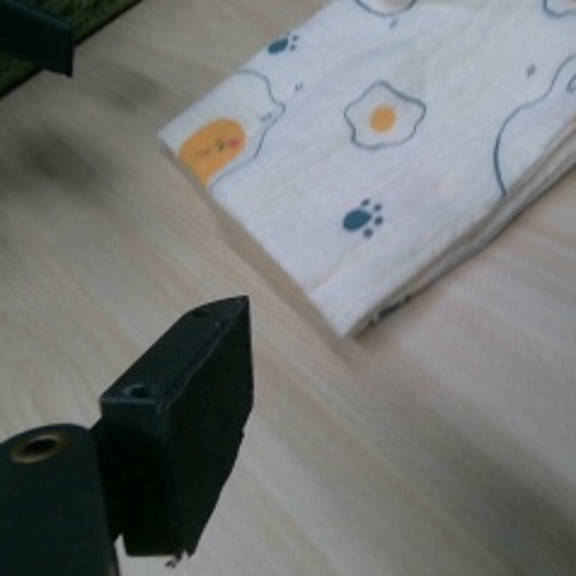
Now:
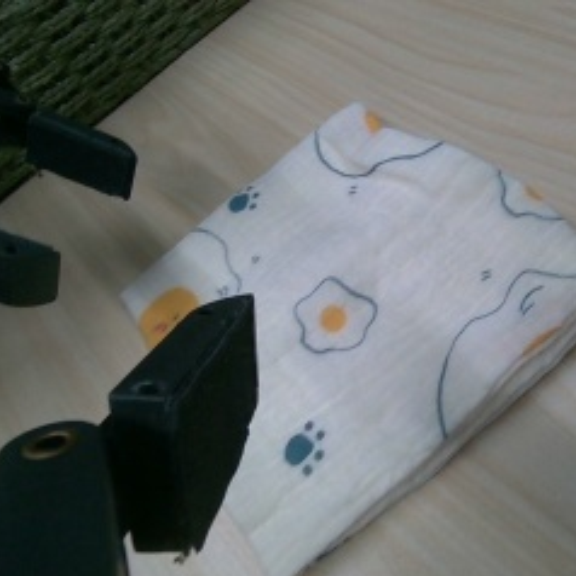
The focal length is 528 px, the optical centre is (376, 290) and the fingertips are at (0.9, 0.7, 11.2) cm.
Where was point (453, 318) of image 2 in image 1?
[502, 108]
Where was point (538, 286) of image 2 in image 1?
out of view
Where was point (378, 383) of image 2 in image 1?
[432, 162]
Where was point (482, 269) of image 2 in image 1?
[527, 66]
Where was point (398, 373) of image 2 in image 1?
[450, 153]
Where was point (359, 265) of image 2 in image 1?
[407, 71]
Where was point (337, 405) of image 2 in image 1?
[392, 183]
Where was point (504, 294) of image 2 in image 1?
[550, 82]
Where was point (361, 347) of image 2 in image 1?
[413, 139]
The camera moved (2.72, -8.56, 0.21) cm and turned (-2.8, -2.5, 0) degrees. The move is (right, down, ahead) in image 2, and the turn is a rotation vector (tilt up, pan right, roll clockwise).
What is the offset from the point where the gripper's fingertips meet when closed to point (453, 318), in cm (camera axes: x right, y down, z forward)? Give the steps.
Match in image 1: (502, 108)
Lens distortion: small
With the camera's turn undone = (502, 108) rotated by (2.8, 2.5, 0) degrees = (529, 76)
Shift in y = 76 - 318 = -242 px
Pixels from centre = 76 - 290 = -214 px
Depth = (focal length · move down - pixels from centre · move ahead) / shift = (528 · (-8.56) - (-214) · 0.21) / (-242) = (-4519.68 - (-44.94)) / (-242) = -4474.74 / (-242) = 18.5 cm
Right of the camera = (x - centre x) · depth / focal length = (453 - 376) · 18.5 / 528 = 2.7 cm
Down from the camera = (y - centre y) · depth / focal length = (318 - 290) · 18.5 / 528 = 1.0 cm
From the fingertips = (right, down, depth) - fingertips = (2.7, 1.0, 18.5) - (0.9, 0.7, 11.2) = (1.8, 0.3, 7.3) cm
Between the fingers? no
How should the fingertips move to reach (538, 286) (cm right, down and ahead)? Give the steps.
Match in image 1: out of view, so can't triangulate
Depth by eye ≈ 17.4 cm
Right of the camera = (x - centre x) · depth / focal length = (538 - 376) · 17.4 / 528 = 5.3 cm
Down from the camera = (y - centre y) · depth / focal length = (286 - 290) · 17.4 / 528 = -0.1 cm
From the fingertips = (right, down, depth) - fingertips = (5.3, -0.1, 17.4) - (0.9, 0.7, 11.2) = (4.4, -0.8, 6.2) cm
Between the fingers? no
